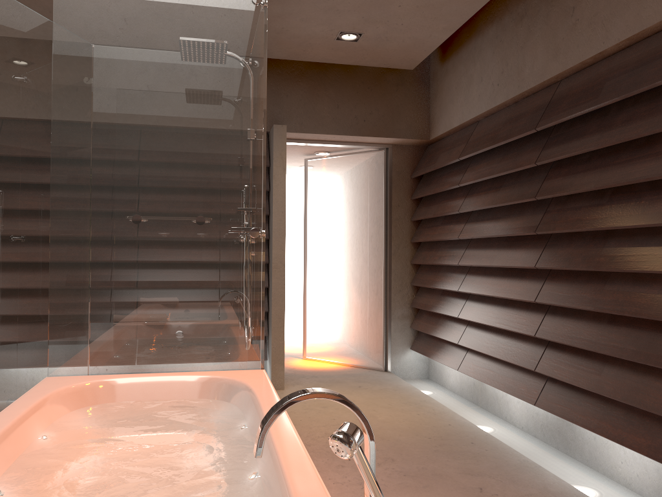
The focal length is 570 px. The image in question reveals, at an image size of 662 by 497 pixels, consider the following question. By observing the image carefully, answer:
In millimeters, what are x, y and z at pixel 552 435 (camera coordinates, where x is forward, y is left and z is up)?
(3278, -1266, -1066)

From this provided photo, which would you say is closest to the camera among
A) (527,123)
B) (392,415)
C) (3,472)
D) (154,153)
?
(3,472)

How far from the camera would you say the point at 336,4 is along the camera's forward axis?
11.2 feet

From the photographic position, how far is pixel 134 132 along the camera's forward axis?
2469 millimetres

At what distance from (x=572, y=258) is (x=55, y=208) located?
242cm

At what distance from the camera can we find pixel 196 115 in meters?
2.53

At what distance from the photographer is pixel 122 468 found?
158 centimetres

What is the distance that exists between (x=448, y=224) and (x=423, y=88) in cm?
124

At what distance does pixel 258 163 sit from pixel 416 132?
8.37 feet

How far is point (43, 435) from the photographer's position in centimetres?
186

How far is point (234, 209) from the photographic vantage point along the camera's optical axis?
256cm

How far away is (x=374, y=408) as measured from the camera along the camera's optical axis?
3.82 metres

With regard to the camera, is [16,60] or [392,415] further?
[392,415]

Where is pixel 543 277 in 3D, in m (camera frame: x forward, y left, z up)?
(3.20, -1.19, -0.16)

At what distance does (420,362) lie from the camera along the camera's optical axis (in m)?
5.08

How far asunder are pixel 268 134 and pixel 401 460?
282 centimetres

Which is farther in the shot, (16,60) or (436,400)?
(436,400)

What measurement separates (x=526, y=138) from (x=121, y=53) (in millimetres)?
2311

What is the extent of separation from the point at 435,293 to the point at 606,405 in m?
2.10

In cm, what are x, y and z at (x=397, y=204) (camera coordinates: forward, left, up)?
(506, -59, 39)

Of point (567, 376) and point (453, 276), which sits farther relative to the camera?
point (453, 276)

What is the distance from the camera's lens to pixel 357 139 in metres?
4.86

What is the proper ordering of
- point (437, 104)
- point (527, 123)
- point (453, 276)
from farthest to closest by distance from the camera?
1. point (437, 104)
2. point (453, 276)
3. point (527, 123)
